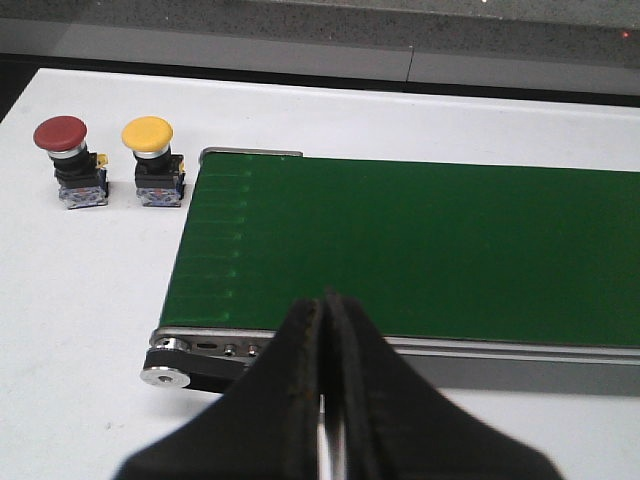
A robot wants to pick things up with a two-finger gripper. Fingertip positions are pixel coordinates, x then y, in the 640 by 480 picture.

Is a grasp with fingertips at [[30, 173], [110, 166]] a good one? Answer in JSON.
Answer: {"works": true}

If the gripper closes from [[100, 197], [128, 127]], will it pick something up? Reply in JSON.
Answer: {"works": false, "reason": "slips"}

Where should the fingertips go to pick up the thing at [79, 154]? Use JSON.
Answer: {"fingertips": [[34, 174], [110, 148]]}

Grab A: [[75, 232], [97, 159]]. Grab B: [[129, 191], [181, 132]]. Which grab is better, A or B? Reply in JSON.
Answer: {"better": "B", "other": "misses"}

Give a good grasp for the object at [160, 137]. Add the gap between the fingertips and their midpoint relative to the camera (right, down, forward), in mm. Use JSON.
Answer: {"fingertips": [[117, 168], [191, 151]], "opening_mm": 60, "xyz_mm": [-137, -48, 406]}

